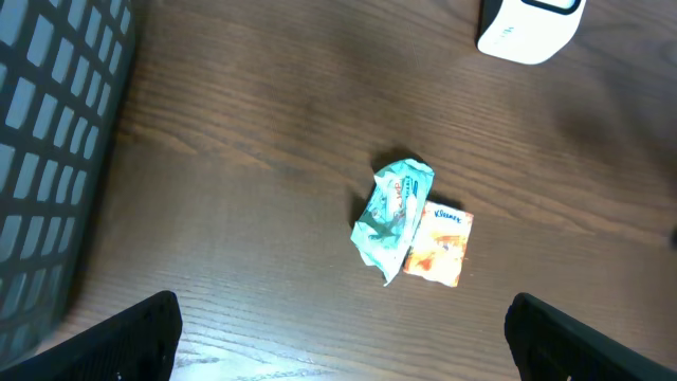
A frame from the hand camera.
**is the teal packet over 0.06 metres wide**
No.

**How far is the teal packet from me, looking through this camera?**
0.319 metres.

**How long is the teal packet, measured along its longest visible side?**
0.109 metres.

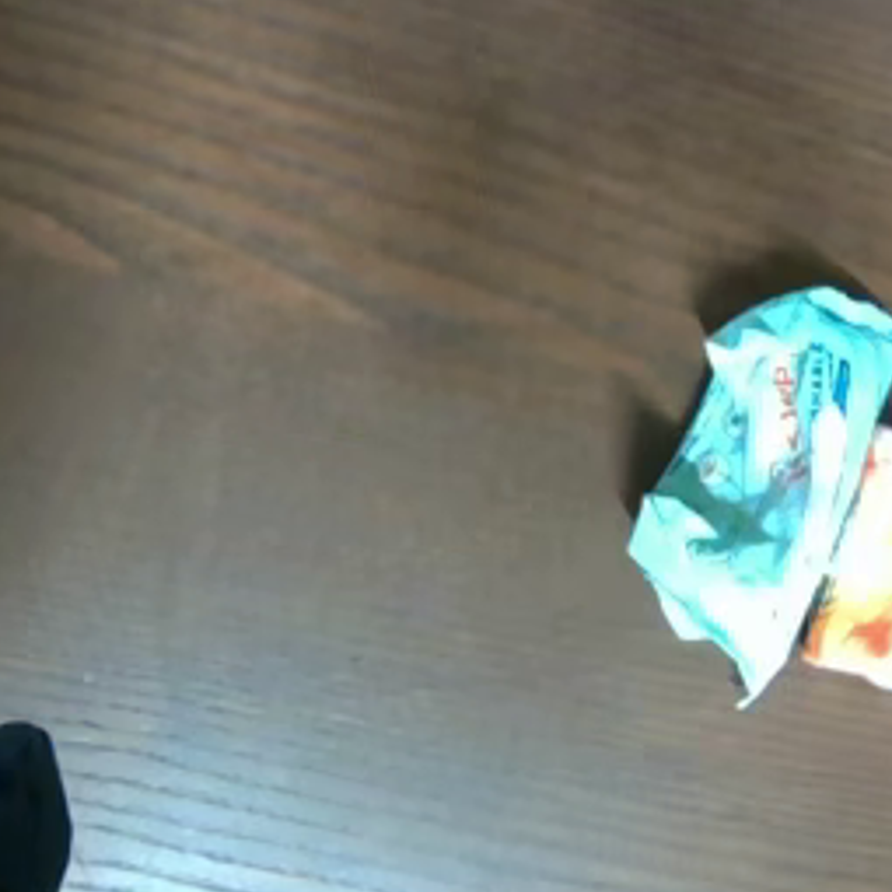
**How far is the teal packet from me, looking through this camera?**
0.319 metres.

